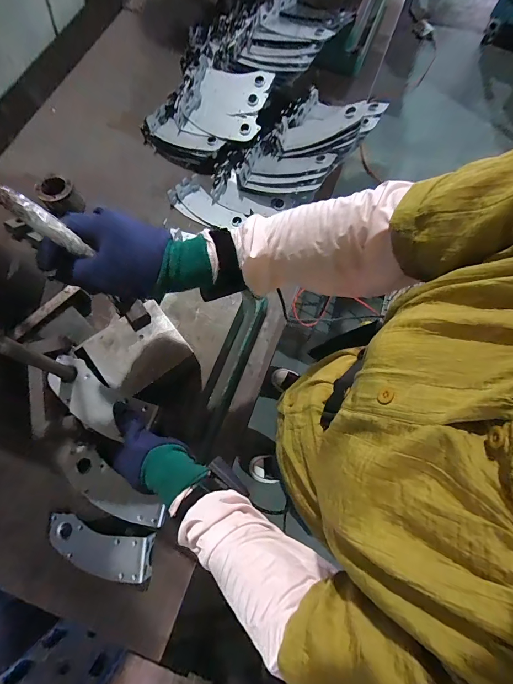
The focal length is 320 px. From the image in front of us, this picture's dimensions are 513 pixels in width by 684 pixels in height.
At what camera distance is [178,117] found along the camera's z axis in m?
0.760

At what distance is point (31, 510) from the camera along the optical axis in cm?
55.4

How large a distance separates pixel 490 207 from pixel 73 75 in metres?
1.075

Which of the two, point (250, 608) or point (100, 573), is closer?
point (250, 608)

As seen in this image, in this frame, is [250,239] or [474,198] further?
[250,239]

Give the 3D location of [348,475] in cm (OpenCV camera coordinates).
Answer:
(6.8, 9.9, 24.1)

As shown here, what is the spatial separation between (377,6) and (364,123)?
52.3cm

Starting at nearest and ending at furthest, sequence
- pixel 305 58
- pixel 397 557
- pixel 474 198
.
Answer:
1. pixel 397 557
2. pixel 474 198
3. pixel 305 58

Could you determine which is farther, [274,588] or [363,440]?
[274,588]

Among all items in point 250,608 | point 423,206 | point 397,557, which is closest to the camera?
point 397,557

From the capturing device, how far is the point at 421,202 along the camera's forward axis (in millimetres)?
283

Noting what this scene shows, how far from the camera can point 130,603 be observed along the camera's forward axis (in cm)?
51.3

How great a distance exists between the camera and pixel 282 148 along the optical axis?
72.2 centimetres

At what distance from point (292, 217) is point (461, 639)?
1.118 ft

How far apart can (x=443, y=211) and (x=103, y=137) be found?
0.945 meters

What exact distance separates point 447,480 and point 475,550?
1.40 inches

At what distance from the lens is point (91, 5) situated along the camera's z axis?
1278mm

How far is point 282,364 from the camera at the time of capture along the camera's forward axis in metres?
1.433

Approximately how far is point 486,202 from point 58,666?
945 mm

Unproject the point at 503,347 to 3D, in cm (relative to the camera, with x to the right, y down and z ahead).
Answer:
(15.2, 0.4, 20.0)

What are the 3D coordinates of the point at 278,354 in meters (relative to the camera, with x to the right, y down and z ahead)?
(0.098, 0.057, 1.421)

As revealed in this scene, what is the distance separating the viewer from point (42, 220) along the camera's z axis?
0.897 ft

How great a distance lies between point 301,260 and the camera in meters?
0.350
